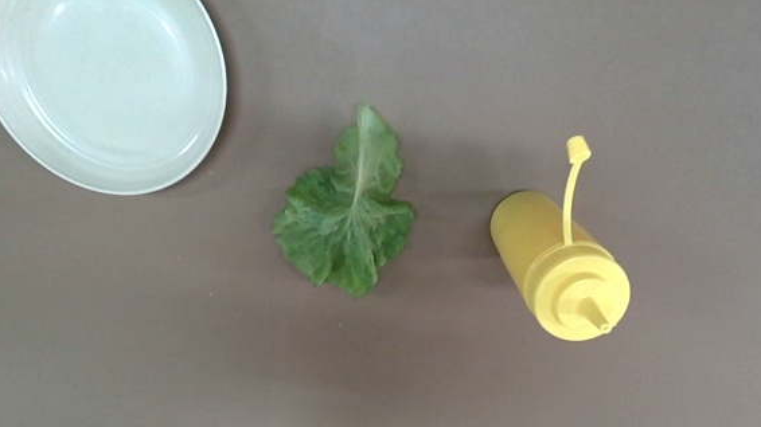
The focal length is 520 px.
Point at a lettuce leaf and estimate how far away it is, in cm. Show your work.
Location: (342, 228)
Endpoints: (300, 272), (400, 158)
Apparent span = sqrt((400 - 300)**2 + (272 - 158)**2) = 152 px
Physical span ~ 14.3 cm
Depth = focal length * physical span / apparent span = 520 * 14.3 / 152 = 48.9 cm
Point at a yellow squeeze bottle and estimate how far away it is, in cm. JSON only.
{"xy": [574, 286], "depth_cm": 32.2}
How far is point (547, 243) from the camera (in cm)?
35.4
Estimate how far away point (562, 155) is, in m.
0.457
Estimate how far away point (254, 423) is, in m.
0.576
